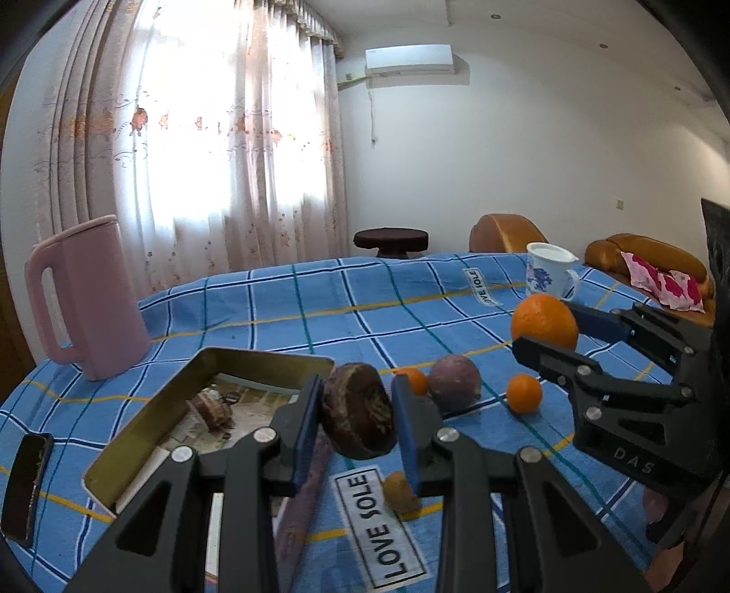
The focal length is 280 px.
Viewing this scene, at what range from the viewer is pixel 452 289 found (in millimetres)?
459

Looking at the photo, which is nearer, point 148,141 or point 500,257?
point 500,257

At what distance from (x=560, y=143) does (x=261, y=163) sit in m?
2.621

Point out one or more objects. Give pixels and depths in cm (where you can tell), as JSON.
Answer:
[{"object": "blue checked tablecloth", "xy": [320, 301], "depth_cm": 42.9}, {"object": "pink jug", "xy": [87, 297]}, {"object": "white floral mug", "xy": [548, 269], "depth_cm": 39.3}, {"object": "dark brown wrinkled fruit", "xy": [358, 418], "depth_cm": 10.0}, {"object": "small brown fruit", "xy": [402, 495], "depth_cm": 13.9}, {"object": "orange", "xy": [543, 322], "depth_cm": 13.0}]

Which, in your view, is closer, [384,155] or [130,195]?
[130,195]

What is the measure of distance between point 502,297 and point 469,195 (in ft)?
7.124

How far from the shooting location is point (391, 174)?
2.346 meters

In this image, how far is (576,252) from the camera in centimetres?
207.9

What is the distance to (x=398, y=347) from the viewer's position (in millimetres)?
332

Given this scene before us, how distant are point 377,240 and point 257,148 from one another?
112.1 cm

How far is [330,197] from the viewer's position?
217.7 centimetres

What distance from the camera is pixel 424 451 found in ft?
0.235

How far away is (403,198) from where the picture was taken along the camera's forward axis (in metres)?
2.405

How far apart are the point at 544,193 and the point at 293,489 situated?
9.398 ft

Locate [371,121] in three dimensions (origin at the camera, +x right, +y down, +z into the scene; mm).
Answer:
(136, -1783, 2168)

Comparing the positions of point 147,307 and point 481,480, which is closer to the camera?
point 481,480

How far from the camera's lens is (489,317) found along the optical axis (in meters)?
0.392

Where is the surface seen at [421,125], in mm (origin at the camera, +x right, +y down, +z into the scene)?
(583, -1694, 2068)
